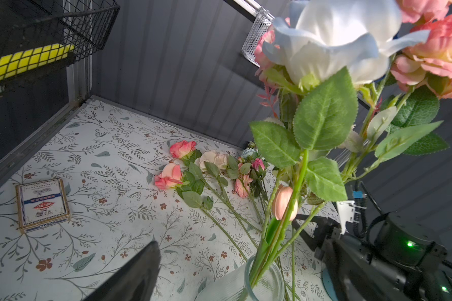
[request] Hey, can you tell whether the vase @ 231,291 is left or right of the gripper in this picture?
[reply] Left
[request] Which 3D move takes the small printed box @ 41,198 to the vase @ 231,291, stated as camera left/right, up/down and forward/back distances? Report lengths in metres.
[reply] Right: 0.363 m; down: 0.127 m; back: 0.049 m
